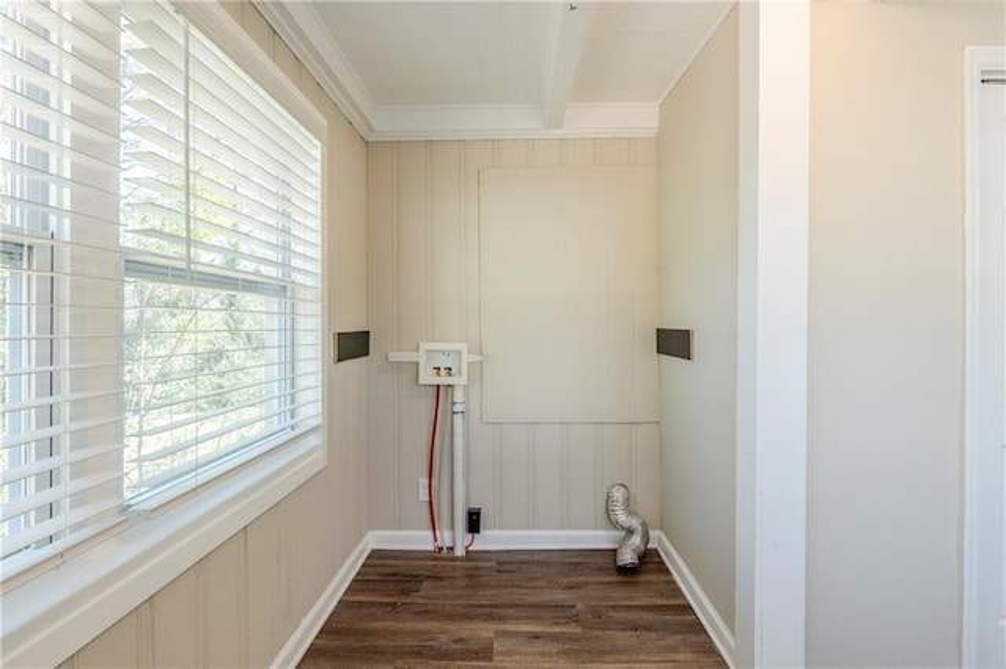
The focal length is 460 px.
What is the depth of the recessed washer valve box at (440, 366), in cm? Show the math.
Endpoints: (418, 363), (468, 363)
Actual span: about 26.2 cm
Span in the image = 468 - 418 = 50 px
Distance from the camera = focal length * actual span / span in the image = 460 * 26.2 / 50 = 241.0 cm
